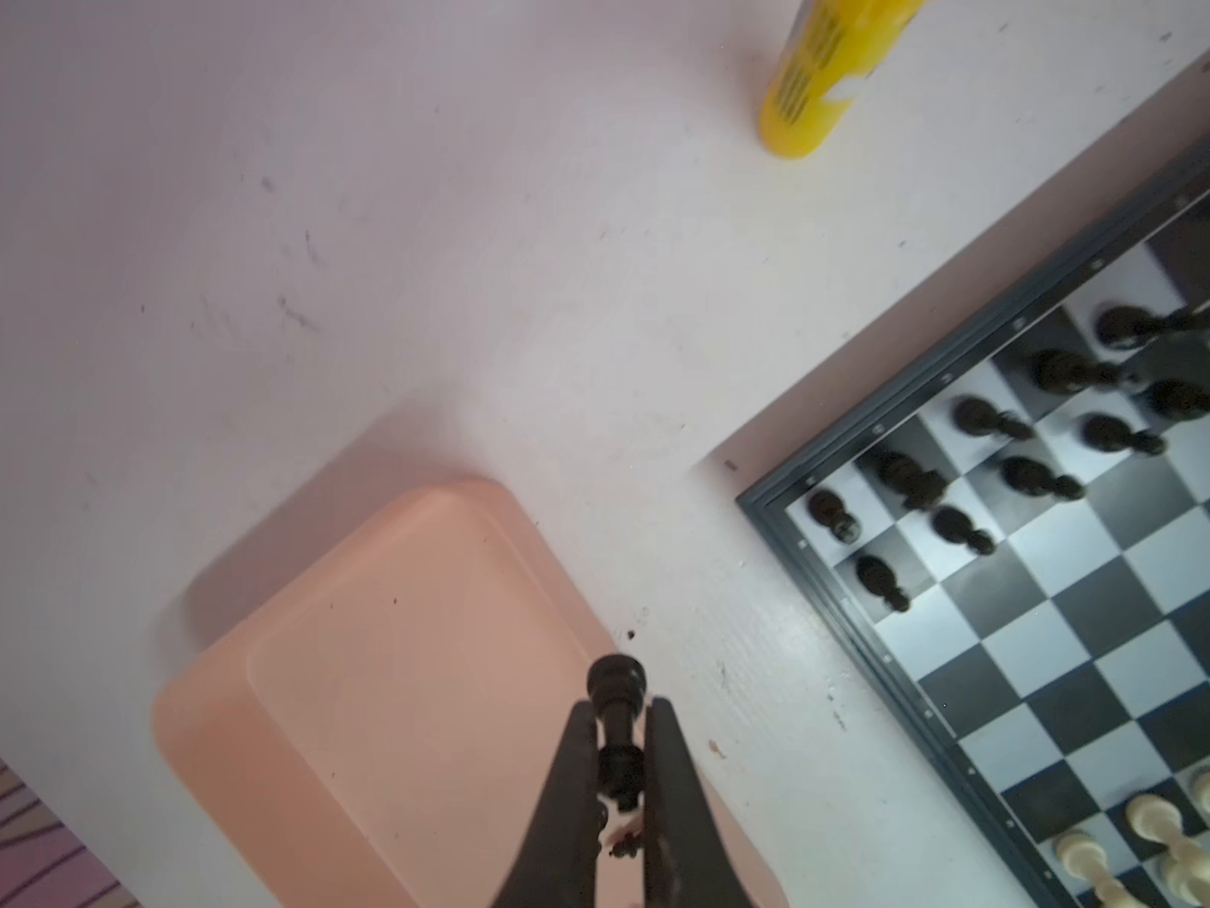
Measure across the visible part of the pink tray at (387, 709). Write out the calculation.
True size ~ 18.5 cm
Edge pixels: (245, 858), (577, 592)
Size in the image = sqrt((577 - 245)**2 + (858 - 592)**2) = 425 px
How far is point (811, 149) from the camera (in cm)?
18.2
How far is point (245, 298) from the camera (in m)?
0.22
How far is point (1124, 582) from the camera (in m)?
0.18
